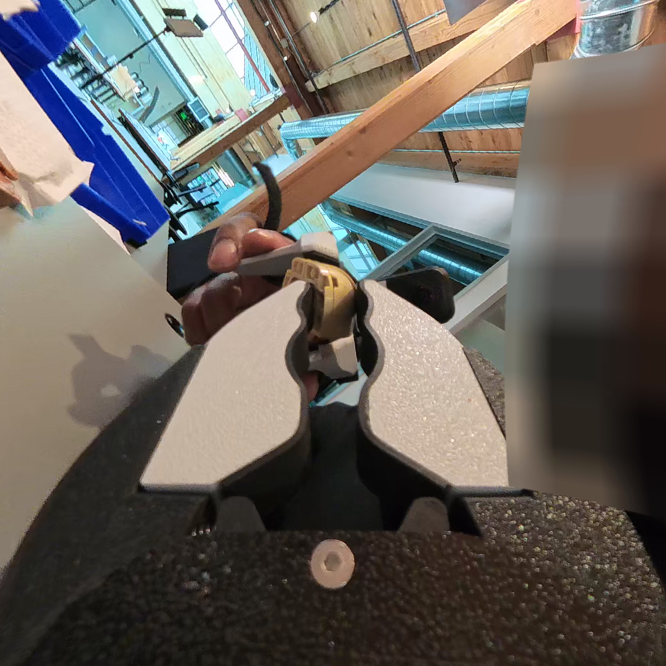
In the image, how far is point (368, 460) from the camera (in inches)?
2.86

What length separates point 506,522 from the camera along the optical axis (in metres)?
0.06

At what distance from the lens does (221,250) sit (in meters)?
0.19

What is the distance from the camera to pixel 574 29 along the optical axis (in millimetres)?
1719

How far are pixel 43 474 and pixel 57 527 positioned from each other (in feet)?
0.35

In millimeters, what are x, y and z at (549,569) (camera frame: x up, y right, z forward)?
(-33, 31, 54)

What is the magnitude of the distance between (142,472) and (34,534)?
0.051ft

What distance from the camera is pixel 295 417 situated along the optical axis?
0.08 meters

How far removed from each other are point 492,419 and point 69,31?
2.181 feet

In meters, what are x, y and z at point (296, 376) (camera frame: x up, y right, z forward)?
(-0.011, -0.009, 0.094)

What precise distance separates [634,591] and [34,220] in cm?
36.1

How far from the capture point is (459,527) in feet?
0.21

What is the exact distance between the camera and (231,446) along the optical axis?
0.07 meters

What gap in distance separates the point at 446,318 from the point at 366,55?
458.1 cm

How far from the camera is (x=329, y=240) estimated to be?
17.9 cm

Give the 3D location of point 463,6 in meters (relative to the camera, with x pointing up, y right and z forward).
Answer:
(1.559, 0.622, 1.644)

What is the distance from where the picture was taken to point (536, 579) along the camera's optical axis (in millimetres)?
50

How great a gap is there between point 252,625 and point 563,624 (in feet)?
0.12
